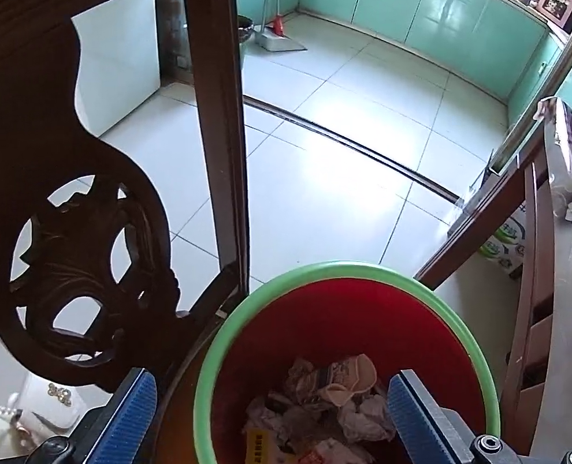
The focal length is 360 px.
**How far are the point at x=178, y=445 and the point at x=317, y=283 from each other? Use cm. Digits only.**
28.2

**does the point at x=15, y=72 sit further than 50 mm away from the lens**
Yep.

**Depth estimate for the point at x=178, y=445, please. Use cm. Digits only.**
36.3

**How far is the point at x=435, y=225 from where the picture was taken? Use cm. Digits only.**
124.5

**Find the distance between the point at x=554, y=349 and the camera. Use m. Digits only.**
0.218

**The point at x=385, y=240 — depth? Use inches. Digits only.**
45.9

